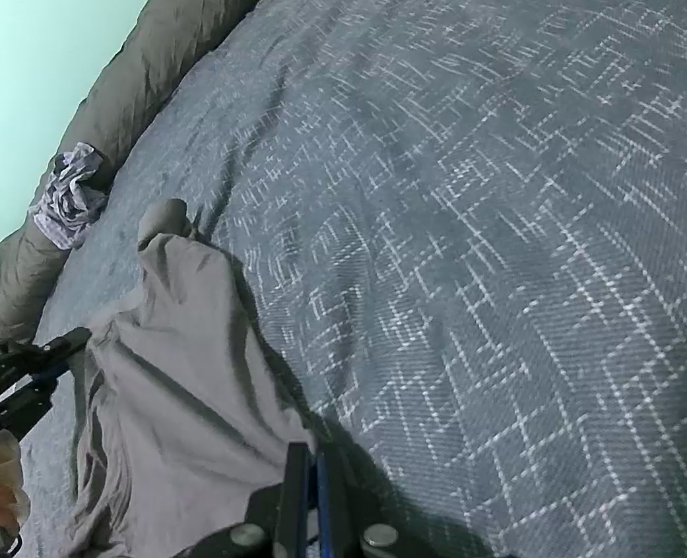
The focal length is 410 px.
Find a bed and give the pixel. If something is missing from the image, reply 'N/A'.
(510, 196)

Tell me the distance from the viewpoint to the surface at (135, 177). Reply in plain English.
Along the camera's viewing axis, the surface at (135, 177) is 63.0 centimeters out.

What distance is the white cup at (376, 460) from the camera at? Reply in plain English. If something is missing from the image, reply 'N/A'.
N/A

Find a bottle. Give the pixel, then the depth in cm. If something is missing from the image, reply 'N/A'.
N/A

